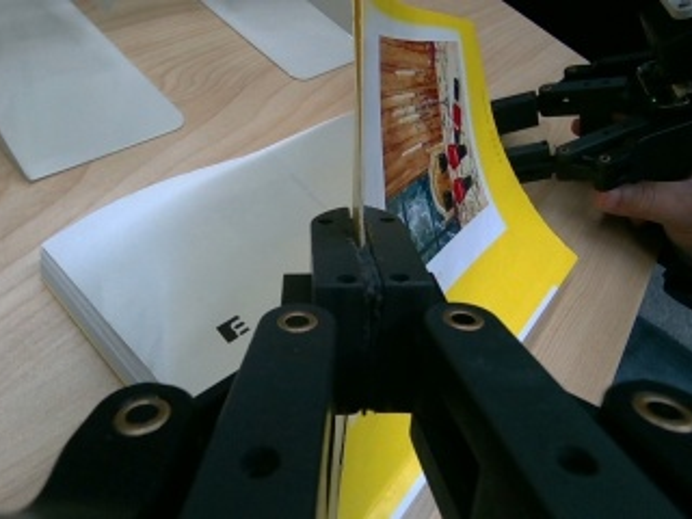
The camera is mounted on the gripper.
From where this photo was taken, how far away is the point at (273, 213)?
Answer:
About 228 mm
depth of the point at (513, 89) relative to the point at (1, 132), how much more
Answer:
About 212 mm
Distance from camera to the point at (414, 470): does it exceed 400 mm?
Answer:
No
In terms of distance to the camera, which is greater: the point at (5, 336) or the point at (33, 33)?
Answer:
The point at (33, 33)
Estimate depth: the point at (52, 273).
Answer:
About 171 mm
